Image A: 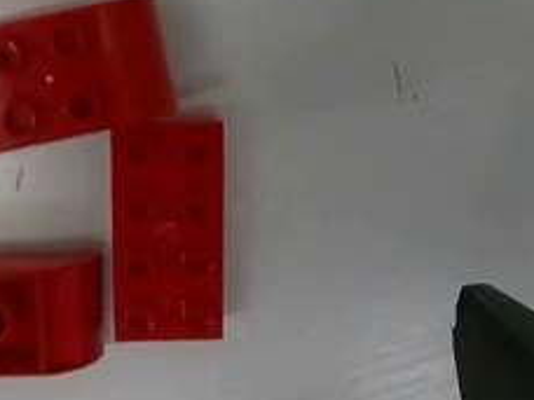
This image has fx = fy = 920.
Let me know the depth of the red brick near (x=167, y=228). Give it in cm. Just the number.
25.6
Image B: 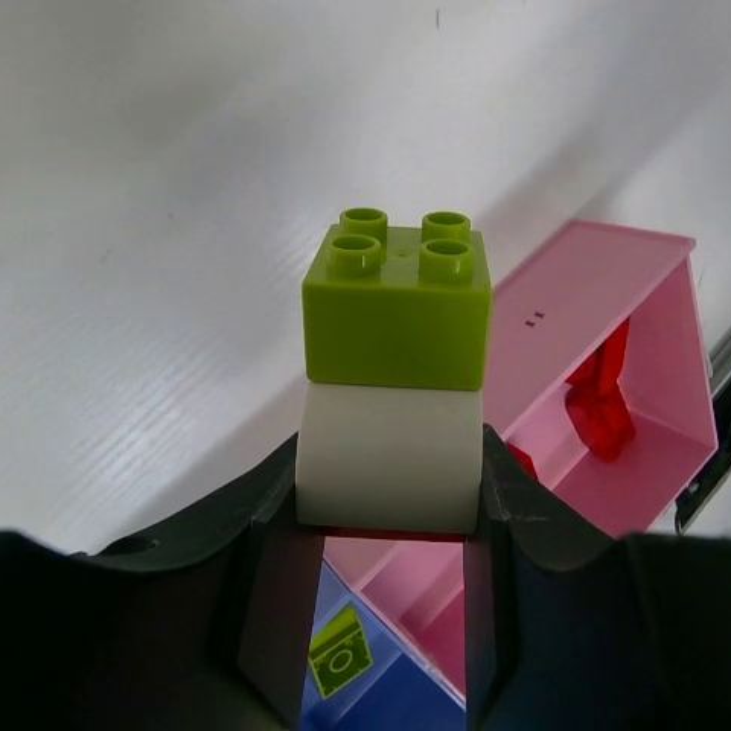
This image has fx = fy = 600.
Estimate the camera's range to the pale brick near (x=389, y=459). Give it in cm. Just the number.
10.3
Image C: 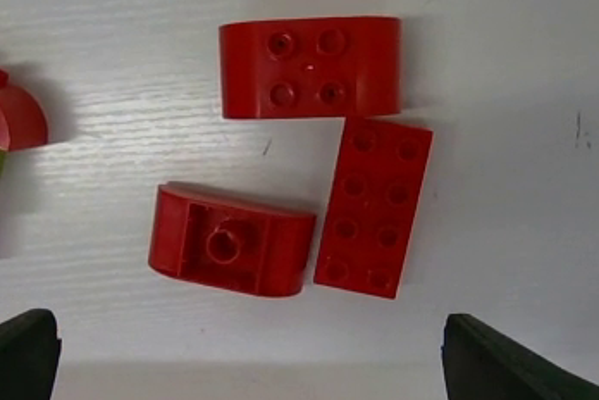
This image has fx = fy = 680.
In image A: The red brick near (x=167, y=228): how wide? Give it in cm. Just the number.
3.1
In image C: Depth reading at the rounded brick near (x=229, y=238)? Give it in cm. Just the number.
25.8
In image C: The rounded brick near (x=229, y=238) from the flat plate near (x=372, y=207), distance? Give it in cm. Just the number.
5.6
